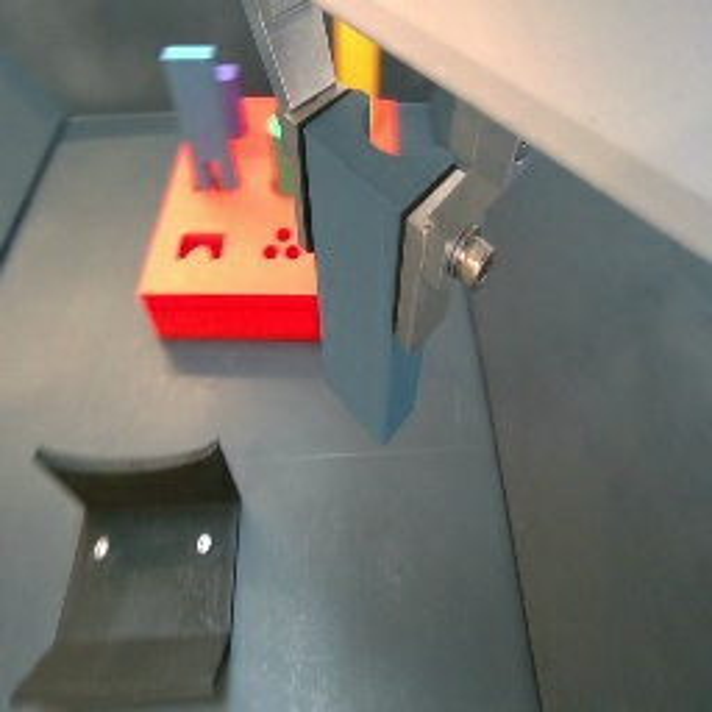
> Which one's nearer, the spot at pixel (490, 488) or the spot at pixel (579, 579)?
the spot at pixel (579, 579)
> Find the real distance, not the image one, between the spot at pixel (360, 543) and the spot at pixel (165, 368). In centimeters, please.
around 21.3 centimeters
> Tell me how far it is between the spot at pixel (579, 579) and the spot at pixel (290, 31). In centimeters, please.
around 28.6 centimeters
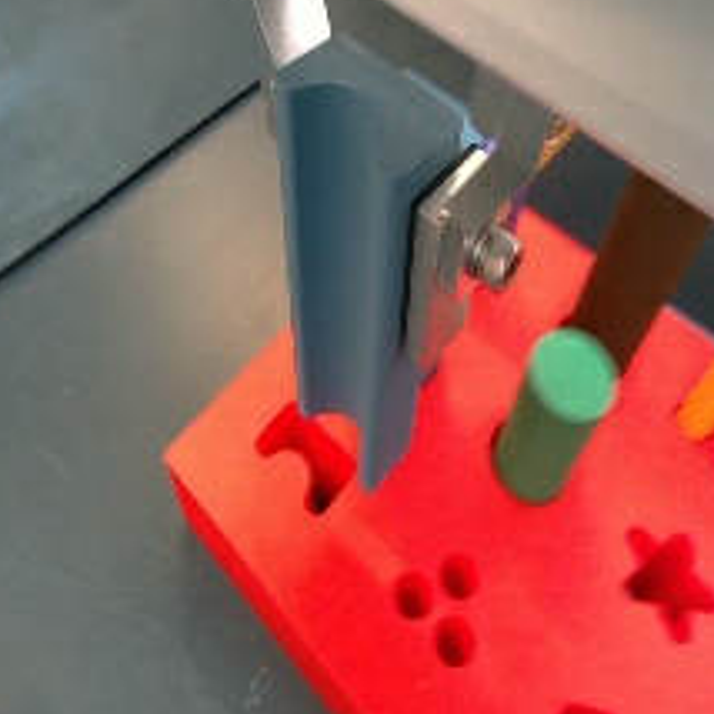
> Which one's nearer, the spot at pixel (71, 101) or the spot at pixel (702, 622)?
the spot at pixel (702, 622)
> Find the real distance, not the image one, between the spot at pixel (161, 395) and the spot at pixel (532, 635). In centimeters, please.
around 21.8 centimeters
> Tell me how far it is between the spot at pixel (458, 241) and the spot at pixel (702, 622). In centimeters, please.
around 18.0 centimeters
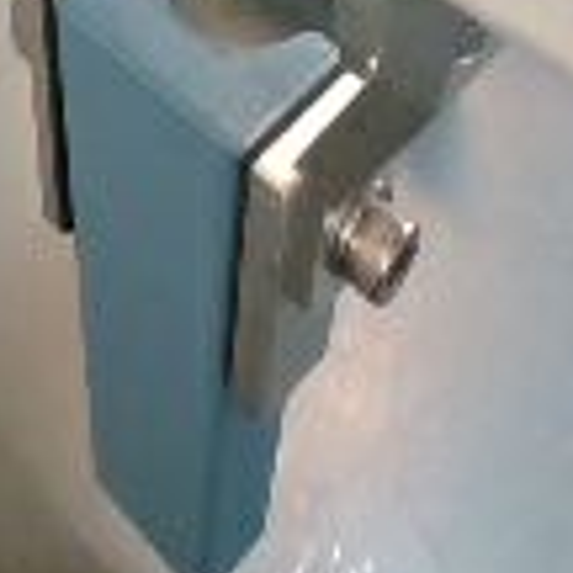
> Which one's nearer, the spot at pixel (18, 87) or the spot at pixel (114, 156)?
the spot at pixel (114, 156)
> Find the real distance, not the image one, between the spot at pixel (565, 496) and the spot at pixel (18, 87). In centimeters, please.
around 23.2 centimeters
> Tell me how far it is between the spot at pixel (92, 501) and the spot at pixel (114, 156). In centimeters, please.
around 13.3 centimeters
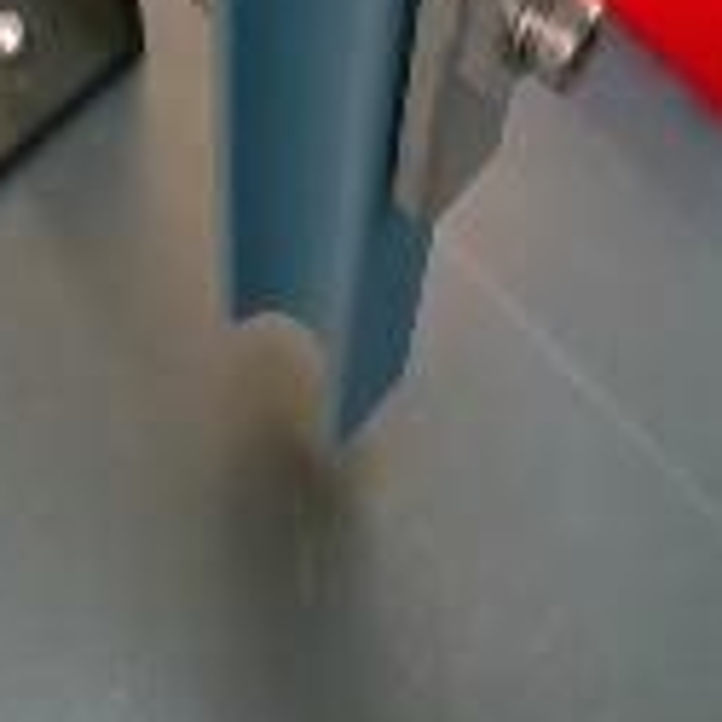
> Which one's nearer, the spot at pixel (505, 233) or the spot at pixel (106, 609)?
the spot at pixel (106, 609)
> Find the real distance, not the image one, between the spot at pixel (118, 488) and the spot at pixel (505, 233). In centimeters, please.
around 11.2 centimeters
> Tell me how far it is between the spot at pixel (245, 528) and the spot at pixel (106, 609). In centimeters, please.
around 3.3 centimeters
